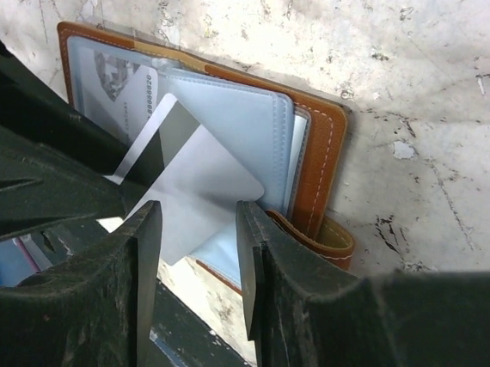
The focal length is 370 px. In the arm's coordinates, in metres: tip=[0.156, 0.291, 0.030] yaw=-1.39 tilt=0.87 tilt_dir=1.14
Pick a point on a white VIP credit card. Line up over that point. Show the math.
White VIP credit card: at (178, 169)
Going straight down, the gripper lands at: (218, 199)
Offset right in the picture ≈ -0.021 m
Offset up in the picture ≈ 0.008 m
Picture right, in the arm's axes = (cos(yaw), sin(yaw)) = (cos(-1.39), sin(-1.39)) = (0.180, -0.984)
Picture up, in the arm's axes = (-sin(yaw), cos(yaw)) = (0.984, 0.180)
Move = offset right · picture right + offset up · picture up = -0.021 · (0.180, -0.984) + 0.008 · (0.984, 0.180) = (0.004, 0.022) m
New position = tip + move = (0.156, 0.291) + (0.004, 0.022) = (0.160, 0.313) m
Distance to move = √(0.004² + 0.022²) = 0.022 m
Lined up already (within 0.02 m)? 0.022 ≥ 0.02, so no
